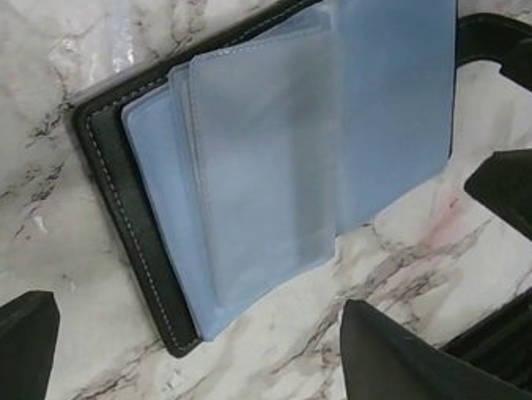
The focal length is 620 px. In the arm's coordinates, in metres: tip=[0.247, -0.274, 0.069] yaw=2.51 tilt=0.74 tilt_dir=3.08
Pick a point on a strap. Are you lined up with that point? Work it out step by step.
Strap: pixel (488, 37)
Going straight down, the gripper lands at: (88, 230)
Gap right in the picture ≈ 0.178 m
Gap up in the picture ≈ 0.039 m
Picture right, in the arm's axes = (cos(yaw), sin(yaw)) = (cos(2.51), sin(2.51)) = (-0.807, 0.590)
Picture up, in the arm's axes = (-sin(yaw), cos(yaw)) = (-0.590, -0.807)
Move = gap right × picture right + gap up × picture up = 0.178 × (-0.807, 0.590) + 0.039 × (-0.590, -0.807) = (-0.167, 0.074) m
Target = tip + move = (0.247, -0.274) + (-0.167, 0.074) = (0.080, -0.200) m
Length of the move = √((-0.167)² + 0.074²) = 0.183 m
Lined up (within 0.02 m)? 0.183 ≥ 0.02, so no
